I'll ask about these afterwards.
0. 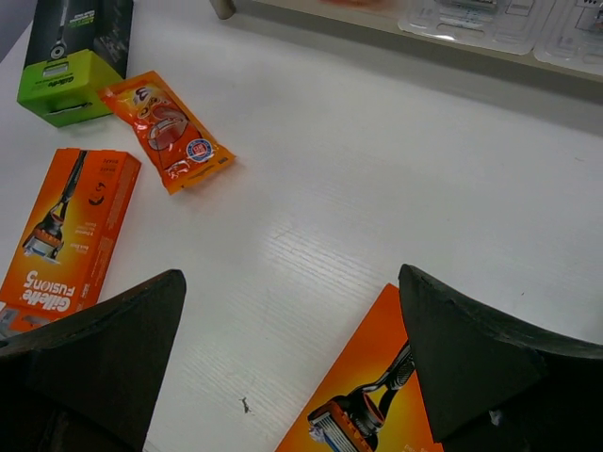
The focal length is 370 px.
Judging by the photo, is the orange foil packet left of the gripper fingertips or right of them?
Left
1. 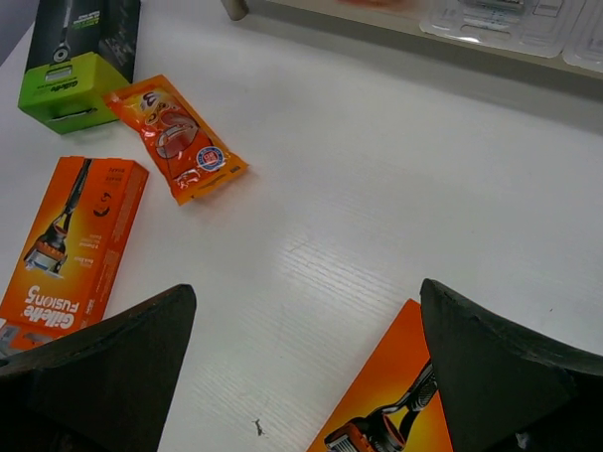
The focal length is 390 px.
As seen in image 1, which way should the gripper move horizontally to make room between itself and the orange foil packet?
Right
